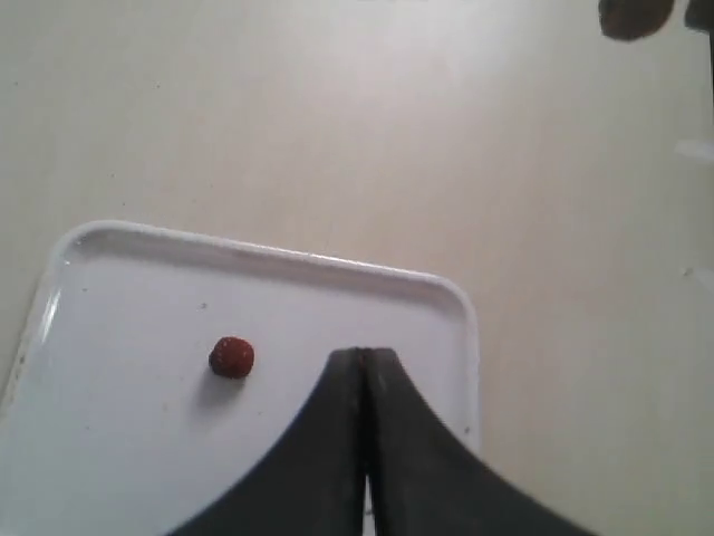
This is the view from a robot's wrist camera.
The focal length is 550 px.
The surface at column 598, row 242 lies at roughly 41.8 cm from the camera.
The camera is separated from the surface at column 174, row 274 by 33.0 cm.
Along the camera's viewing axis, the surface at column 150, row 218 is 33.9 cm out.
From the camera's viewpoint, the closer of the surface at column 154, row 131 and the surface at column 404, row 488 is the surface at column 404, row 488.
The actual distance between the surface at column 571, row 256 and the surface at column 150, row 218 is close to 29.5 cm.
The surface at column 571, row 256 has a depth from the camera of 40.7 cm.
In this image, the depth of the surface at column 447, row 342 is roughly 35.7 cm.
